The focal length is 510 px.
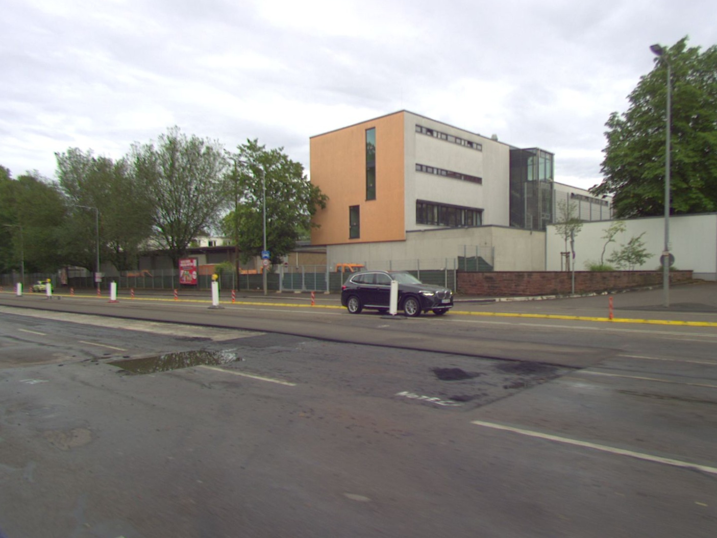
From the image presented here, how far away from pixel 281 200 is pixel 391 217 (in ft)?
34.8

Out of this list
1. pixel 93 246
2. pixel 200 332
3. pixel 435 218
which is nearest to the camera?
pixel 200 332

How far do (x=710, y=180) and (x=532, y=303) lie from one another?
1703 cm

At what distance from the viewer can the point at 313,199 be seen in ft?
158

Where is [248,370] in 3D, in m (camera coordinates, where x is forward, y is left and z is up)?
(42.55, 9.02, -8.19)

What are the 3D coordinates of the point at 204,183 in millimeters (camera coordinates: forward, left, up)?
(61656, 18067, 9795)

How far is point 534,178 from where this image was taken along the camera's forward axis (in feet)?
163

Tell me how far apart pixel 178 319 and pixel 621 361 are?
16359 millimetres

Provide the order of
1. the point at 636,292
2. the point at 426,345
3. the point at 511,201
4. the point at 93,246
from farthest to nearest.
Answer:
1. the point at 93,246
2. the point at 511,201
3. the point at 636,292
4. the point at 426,345

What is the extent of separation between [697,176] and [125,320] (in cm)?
3516

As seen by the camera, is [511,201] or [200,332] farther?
[511,201]

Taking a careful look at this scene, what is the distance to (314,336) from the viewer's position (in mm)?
13471

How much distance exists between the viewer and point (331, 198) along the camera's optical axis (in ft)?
155

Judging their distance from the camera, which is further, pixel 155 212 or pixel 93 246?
pixel 93 246

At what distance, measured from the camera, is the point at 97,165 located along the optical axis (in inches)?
3173

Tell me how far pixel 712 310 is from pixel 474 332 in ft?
41.6

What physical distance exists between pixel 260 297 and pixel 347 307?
75.6 ft

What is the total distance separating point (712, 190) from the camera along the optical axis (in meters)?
34.5

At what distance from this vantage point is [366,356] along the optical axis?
10250 mm

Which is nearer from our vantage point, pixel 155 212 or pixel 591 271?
pixel 591 271

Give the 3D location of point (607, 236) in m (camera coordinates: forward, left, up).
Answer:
(36.63, -18.38, 2.38)

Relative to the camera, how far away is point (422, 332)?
1355 centimetres

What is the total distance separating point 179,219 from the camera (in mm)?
59811
